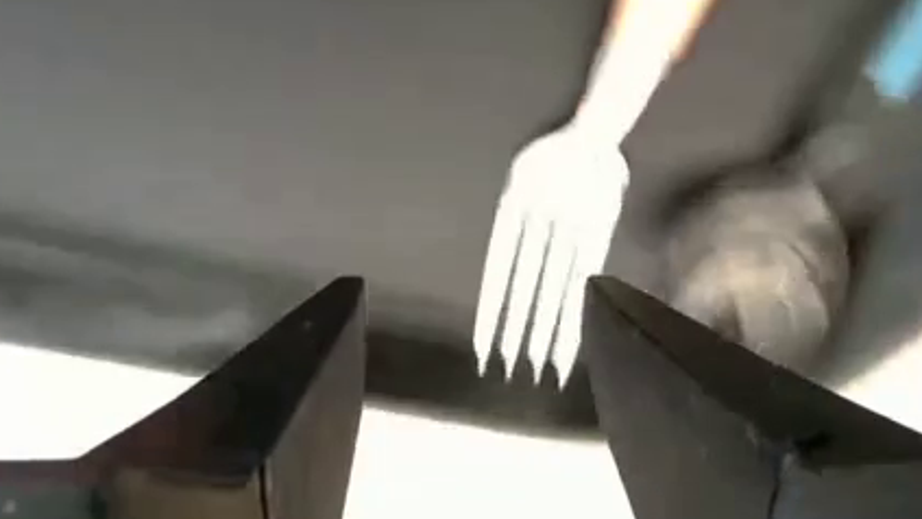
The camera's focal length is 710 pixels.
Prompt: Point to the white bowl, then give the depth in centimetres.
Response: can't see any white bowl

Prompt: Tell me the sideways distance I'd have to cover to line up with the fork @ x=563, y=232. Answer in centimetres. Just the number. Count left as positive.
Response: -2.1

